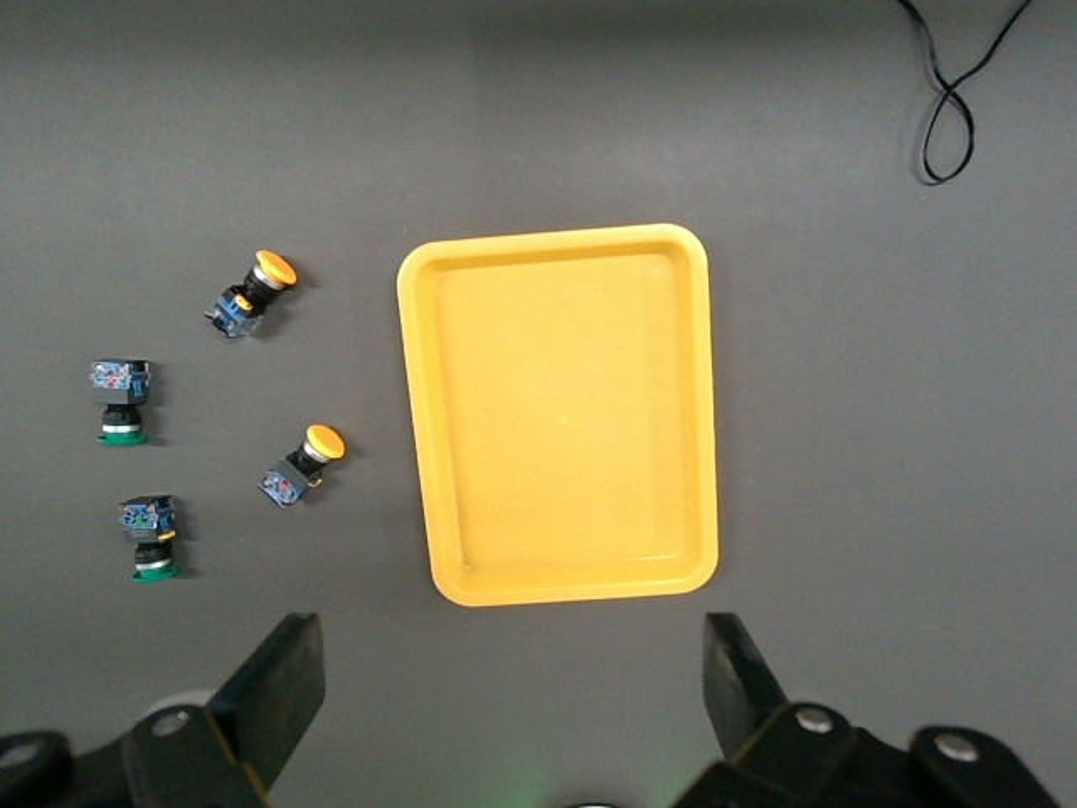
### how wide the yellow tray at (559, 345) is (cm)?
About 26.7 cm.

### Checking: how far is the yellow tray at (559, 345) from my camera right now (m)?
About 0.595 m.

